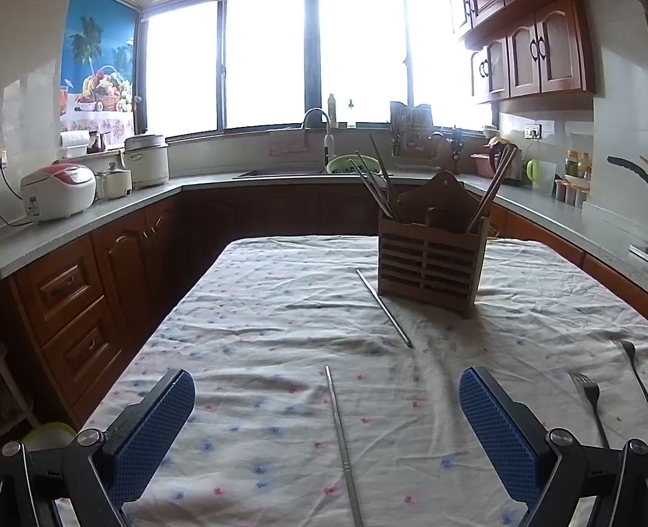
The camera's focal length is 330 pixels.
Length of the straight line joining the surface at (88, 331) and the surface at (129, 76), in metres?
roughly 1.98m
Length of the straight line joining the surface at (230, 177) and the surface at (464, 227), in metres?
roughly 1.51m
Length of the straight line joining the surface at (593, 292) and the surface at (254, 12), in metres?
roughly 2.53m
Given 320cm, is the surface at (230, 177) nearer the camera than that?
yes
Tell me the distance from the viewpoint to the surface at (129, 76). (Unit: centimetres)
roughly 181cm
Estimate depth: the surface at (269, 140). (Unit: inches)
roughly 77in
